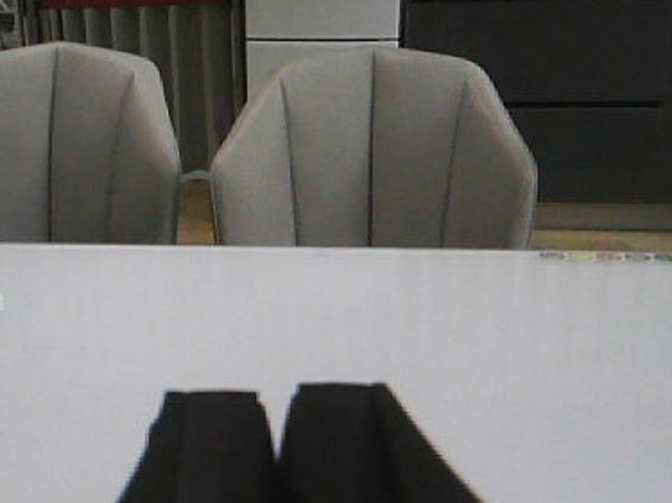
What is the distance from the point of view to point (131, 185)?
1.325m

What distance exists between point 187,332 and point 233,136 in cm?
58.5

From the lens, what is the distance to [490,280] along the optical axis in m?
0.865

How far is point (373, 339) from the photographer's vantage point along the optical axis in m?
0.731

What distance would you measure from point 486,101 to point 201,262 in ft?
1.805

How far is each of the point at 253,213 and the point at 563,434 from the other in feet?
2.461

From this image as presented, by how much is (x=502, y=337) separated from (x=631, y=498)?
22.0 centimetres

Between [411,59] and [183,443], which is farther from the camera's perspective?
[411,59]

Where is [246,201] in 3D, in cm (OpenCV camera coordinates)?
(-13.0, -7.3, 126.8)

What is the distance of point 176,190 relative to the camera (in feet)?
4.236

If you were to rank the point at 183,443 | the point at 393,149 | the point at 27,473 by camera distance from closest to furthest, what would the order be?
the point at 183,443, the point at 27,473, the point at 393,149

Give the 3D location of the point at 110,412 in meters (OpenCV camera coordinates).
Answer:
(-0.157, 0.112, 0.609)

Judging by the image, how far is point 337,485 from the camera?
0.092m

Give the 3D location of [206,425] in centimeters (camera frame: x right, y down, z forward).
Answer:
(-1.5, 2.0, 10.2)

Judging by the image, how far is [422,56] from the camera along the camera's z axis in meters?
1.352

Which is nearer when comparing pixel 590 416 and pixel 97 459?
pixel 97 459

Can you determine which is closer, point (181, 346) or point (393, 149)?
point (181, 346)

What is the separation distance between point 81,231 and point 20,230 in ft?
0.342

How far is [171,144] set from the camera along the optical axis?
51.23 inches

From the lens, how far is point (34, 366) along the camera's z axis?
0.673 metres

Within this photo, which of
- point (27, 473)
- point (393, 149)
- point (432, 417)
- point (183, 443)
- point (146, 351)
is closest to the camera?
point (183, 443)

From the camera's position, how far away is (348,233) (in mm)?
1342

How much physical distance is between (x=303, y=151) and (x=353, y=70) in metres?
0.153
